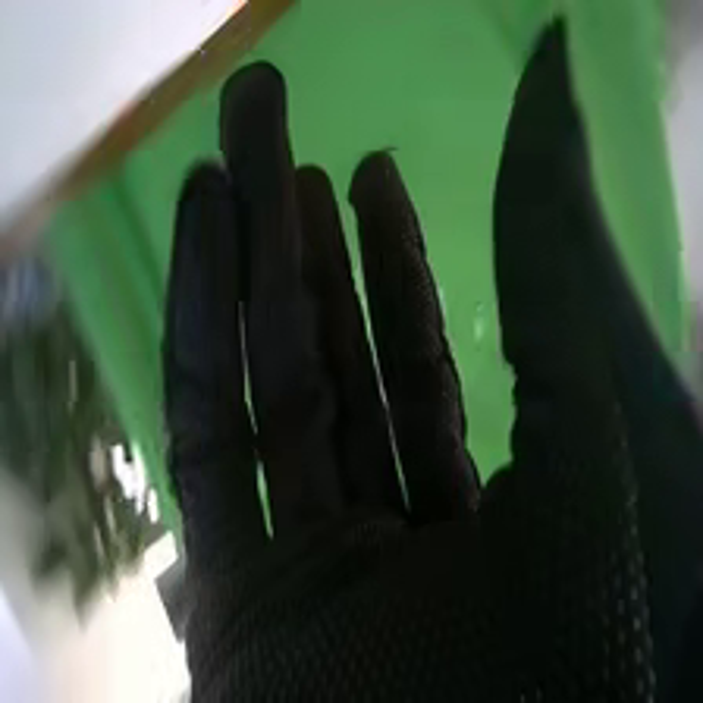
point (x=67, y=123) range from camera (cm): 27.6
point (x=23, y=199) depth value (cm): 30.2
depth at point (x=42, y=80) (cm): 23.5
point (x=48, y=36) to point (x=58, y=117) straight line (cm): 6.0
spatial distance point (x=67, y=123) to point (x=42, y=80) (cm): 4.4
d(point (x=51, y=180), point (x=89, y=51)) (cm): 10.9
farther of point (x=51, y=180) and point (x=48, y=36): point (x=51, y=180)
